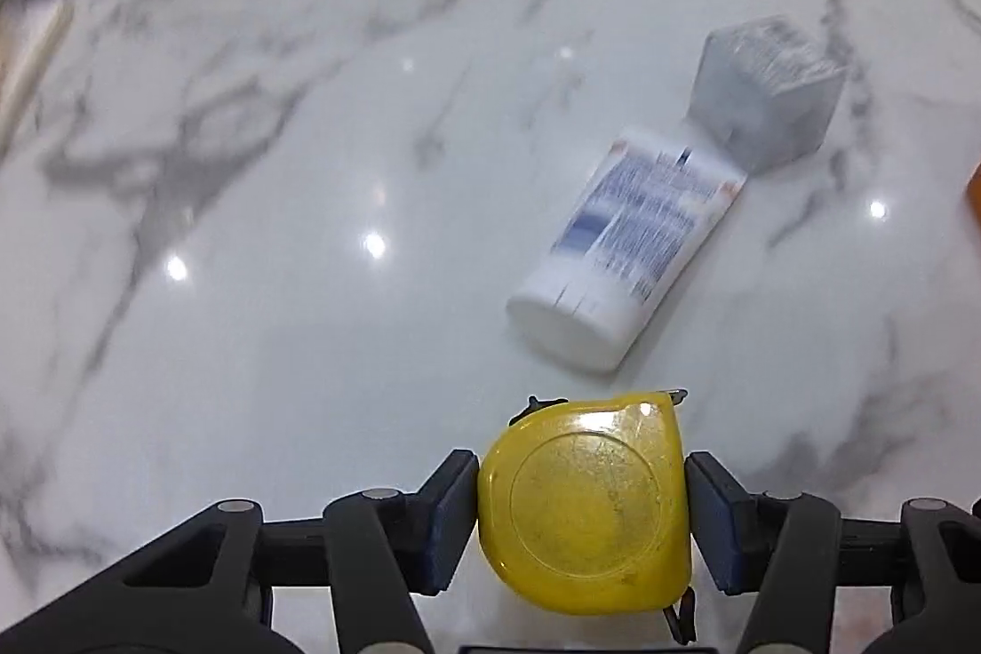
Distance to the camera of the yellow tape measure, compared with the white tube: closer.
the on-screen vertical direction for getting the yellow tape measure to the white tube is up
